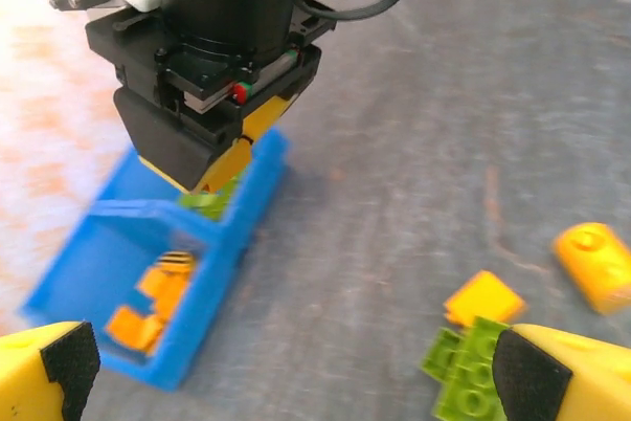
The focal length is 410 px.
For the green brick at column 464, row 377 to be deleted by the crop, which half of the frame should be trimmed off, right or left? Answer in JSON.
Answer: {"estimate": "right"}
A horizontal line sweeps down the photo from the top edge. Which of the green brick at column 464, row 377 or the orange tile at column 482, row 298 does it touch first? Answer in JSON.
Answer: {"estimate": "the orange tile"}
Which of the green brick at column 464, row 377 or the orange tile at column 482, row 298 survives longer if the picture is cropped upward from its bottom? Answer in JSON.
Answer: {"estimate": "the orange tile"}
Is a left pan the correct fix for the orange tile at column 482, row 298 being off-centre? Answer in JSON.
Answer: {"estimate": "no"}
